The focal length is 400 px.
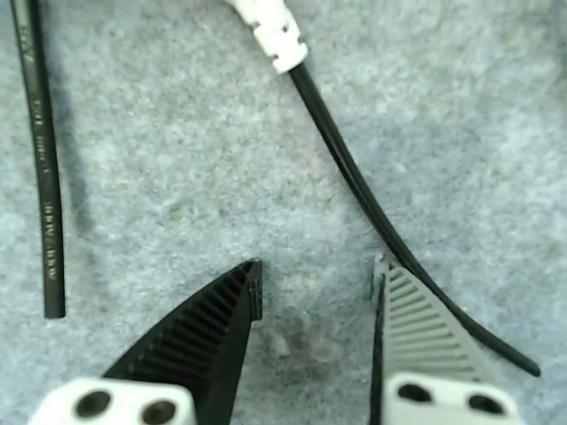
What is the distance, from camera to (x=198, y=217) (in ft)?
0.377

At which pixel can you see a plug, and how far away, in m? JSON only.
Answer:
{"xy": [270, 27], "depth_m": 0.087}

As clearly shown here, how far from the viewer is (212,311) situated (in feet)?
0.325

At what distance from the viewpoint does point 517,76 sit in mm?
98

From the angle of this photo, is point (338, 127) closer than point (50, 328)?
Yes

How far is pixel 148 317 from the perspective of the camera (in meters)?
0.131

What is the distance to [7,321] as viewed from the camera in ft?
0.434

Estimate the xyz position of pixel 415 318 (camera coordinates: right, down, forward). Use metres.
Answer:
(0.031, 0.025, 0.095)

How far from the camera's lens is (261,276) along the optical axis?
0.119m

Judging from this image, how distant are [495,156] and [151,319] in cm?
11.4

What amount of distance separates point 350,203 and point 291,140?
0.080 ft

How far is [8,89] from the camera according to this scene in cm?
10.2

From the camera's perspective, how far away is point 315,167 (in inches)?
4.27

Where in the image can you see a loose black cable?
(40,158)

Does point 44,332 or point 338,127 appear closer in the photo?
point 338,127

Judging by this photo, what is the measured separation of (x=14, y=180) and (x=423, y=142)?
4.42 inches

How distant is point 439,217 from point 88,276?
0.107m

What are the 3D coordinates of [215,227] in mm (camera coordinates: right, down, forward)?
(-20, 4, 116)

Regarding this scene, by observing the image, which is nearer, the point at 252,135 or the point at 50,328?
the point at 252,135
